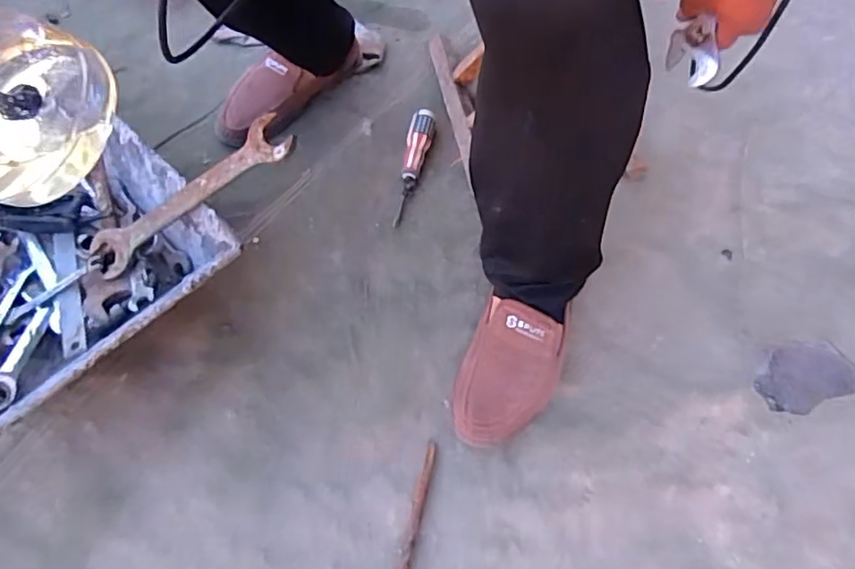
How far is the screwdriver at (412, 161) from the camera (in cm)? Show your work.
Edges: (428, 109), (395, 227)
Actual size across the line of sight: about 17.0 cm
Apparent size = sqrt((428 - 395)^2 + (227 - 109)^2) = 123 px
Focal length: about 590 px
Depth = focal length * actual size / apparent size = 590 * 17.0 / 123 = 81.5 cm
